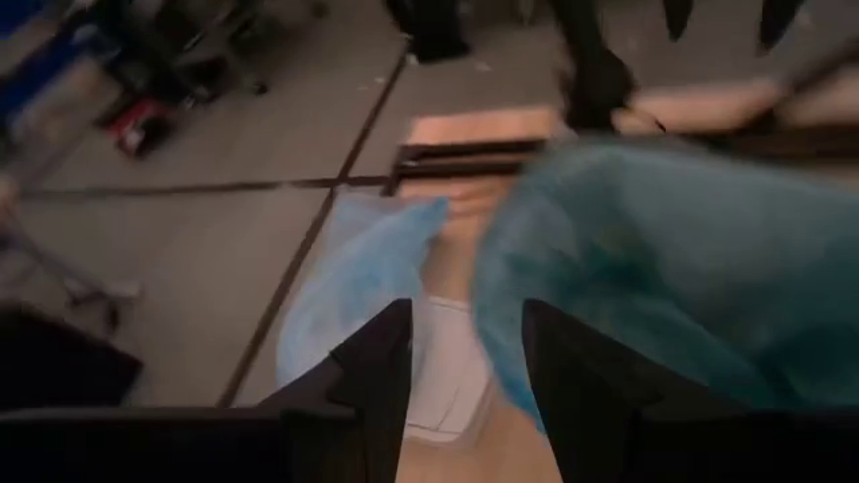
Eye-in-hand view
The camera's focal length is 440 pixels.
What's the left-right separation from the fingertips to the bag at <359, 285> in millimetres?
103 mm to the left

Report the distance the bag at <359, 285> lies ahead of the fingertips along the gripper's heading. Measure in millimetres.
around 396 mm

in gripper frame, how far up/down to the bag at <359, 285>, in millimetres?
176 mm down

